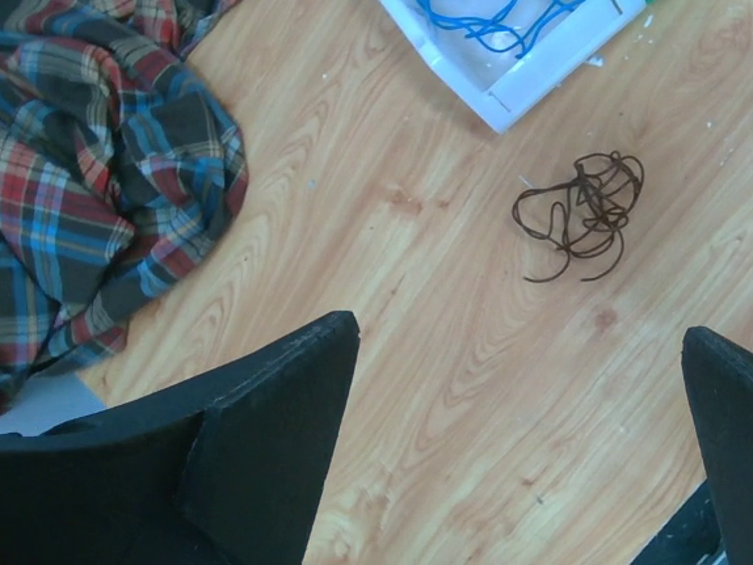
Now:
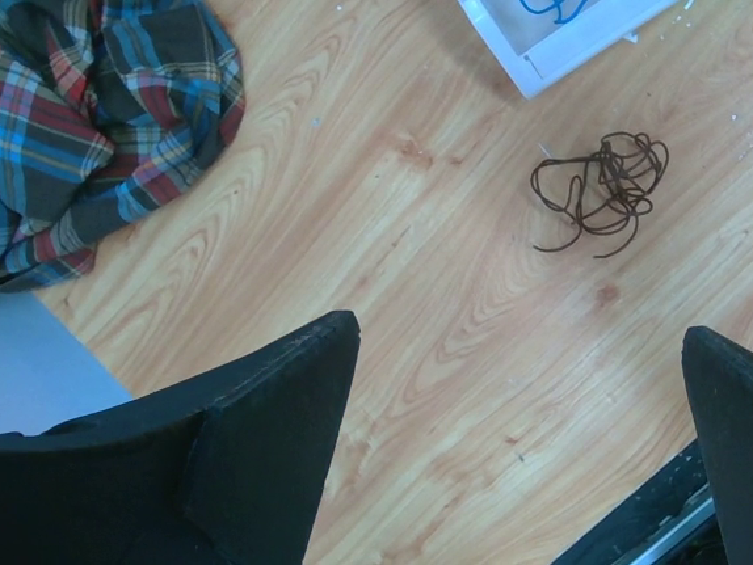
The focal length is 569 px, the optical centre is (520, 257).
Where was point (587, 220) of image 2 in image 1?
[574, 246]
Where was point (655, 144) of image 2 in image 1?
[626, 159]
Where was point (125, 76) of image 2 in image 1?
[140, 163]
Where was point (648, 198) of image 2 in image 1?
[627, 215]
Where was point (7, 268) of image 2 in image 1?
[49, 352]
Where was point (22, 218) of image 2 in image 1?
[61, 304]
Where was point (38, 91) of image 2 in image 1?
[67, 186]
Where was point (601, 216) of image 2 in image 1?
[588, 240]
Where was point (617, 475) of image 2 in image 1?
[641, 511]
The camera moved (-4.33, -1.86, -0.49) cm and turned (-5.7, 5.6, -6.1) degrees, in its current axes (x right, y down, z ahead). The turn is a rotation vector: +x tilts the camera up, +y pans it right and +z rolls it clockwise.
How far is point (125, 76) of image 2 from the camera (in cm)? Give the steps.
Match in image 1: (140, 163)
Lens distortion: small
With the camera's turn undone = (140, 163) rotated by (5.7, -5.6, 6.1) degrees = (59, 47)
Parallax in x = 59 − 125 = -66 px
Pixels from centre = 59 − 520 = -461 px
Depth = (focal length × move right − pixels from centre × move ahead) ÷ parallax = (569 × (-4.33) − (-461) × (-0.49)) ÷ (-66) = (-2463.77 − 225.89) ÷ (-66) = -2689.66 ÷ (-66) = 40.8 cm
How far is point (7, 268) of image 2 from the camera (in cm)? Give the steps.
Match in image 1: (49, 352)
Lens distortion: too large to triangulate
Depth by eye ≈ 44.6 cm
